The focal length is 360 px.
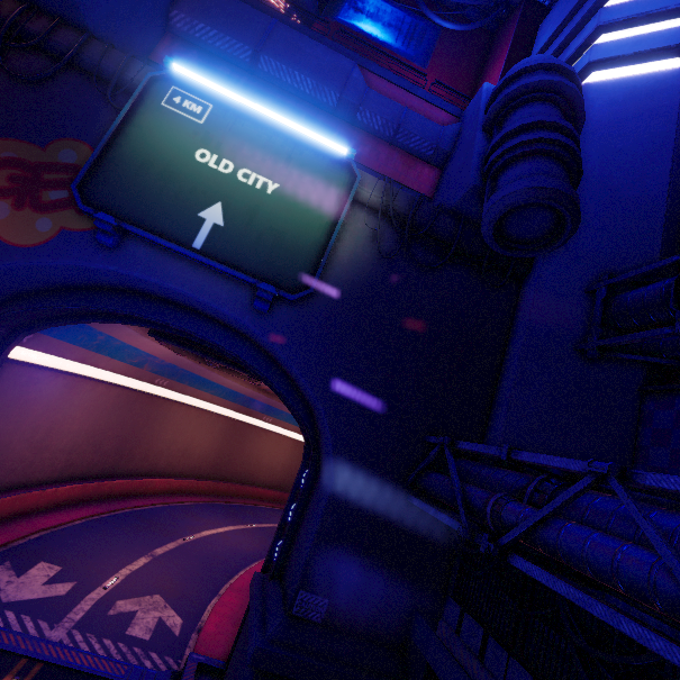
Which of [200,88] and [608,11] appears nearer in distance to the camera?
[200,88]

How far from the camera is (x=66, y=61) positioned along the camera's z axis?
36.5ft

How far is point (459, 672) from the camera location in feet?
28.4

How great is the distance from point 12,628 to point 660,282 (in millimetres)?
23436

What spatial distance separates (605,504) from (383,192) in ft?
35.7

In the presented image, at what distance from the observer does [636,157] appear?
44.4ft

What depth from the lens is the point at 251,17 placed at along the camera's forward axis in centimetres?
1534

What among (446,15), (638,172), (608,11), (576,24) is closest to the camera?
(638,172)

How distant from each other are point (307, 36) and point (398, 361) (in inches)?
596

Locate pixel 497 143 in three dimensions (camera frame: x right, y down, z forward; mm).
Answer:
(5260, -6597, 11962)

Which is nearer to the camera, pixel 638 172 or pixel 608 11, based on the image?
pixel 638 172

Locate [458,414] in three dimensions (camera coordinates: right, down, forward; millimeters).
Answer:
(4093, 2562, 12606)

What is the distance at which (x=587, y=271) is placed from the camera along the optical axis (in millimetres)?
12708

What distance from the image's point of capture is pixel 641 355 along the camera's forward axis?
1057cm

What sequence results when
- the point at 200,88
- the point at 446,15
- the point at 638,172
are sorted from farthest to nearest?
1. the point at 446,15
2. the point at 638,172
3. the point at 200,88

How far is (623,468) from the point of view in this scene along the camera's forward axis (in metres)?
5.56

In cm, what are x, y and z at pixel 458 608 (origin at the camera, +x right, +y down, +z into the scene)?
(310, 705, 965)

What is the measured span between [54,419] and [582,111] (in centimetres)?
2814

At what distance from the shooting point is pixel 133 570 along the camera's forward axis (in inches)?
729

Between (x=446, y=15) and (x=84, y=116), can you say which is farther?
(x=446, y=15)

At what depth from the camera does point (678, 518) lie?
224 inches

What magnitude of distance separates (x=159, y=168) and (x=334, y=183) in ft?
18.5

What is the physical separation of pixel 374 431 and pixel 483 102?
14128 millimetres
